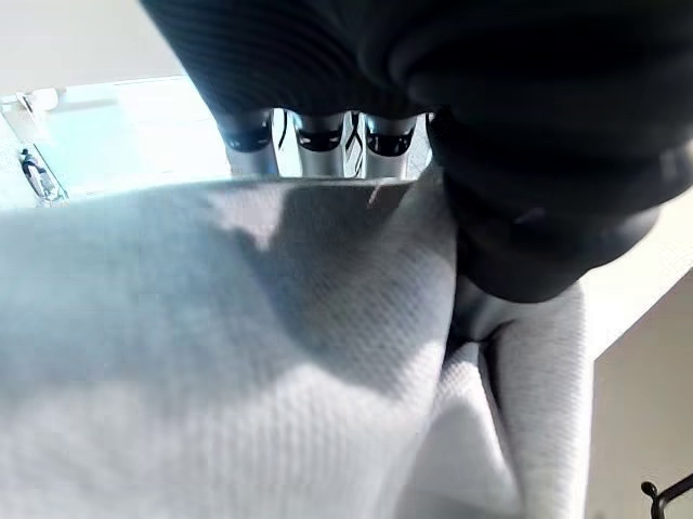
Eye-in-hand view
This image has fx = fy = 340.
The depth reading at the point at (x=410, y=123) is 0.113 m.
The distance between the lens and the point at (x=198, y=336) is 0.061 m.
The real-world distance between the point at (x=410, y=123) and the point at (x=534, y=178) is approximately 0.067 m.
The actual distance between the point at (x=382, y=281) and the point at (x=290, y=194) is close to 0.032 m.
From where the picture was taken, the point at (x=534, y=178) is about 0.057 m away.
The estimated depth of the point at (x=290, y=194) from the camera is 0.081 m.
